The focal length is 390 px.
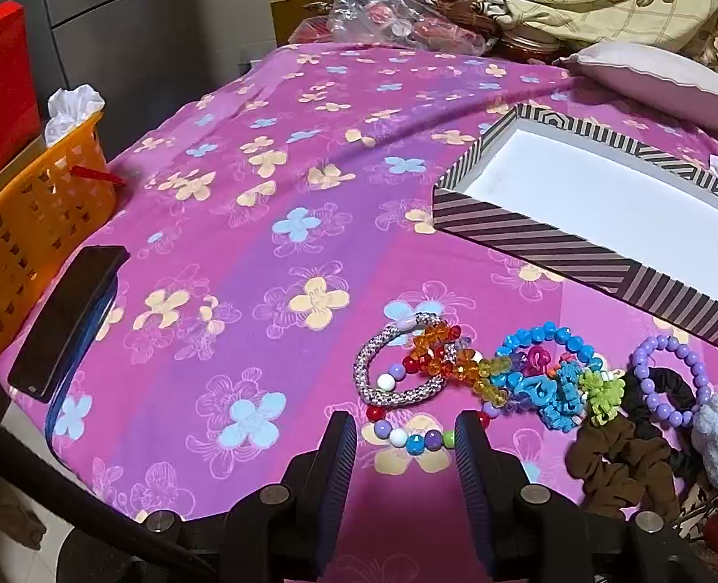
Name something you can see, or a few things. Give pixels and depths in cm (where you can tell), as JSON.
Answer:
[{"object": "orange basket", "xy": [12, 254]}, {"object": "brown scrunchie", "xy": [613, 460], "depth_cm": 14.6}, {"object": "striped box", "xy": [532, 244], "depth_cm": 24.5}, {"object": "multicolour bead bracelet", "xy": [399, 438]}, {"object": "silver bracelet", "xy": [372, 370]}, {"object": "black phone", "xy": [69, 323]}]

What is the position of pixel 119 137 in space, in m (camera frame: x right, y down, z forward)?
(-0.790, -0.508, 1.007)

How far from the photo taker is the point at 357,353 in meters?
0.226

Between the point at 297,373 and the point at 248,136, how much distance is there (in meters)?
0.369

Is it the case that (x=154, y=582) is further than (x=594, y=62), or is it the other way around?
(x=594, y=62)

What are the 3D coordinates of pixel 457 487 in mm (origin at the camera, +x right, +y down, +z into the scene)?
(46, 95, 165)

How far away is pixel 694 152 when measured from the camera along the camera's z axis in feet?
1.286

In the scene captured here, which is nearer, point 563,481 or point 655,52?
point 563,481

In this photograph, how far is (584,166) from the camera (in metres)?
0.345

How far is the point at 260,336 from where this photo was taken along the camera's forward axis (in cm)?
24.2

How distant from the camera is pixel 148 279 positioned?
0.295m

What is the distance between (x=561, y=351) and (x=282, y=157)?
314 mm

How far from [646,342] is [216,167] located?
1.486 feet

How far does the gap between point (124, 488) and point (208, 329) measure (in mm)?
121

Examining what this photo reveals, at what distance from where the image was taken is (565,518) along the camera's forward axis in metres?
0.059

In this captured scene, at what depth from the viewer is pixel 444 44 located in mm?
761

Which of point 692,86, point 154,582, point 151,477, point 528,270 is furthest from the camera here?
point 692,86

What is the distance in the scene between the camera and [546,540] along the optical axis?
0.178 ft
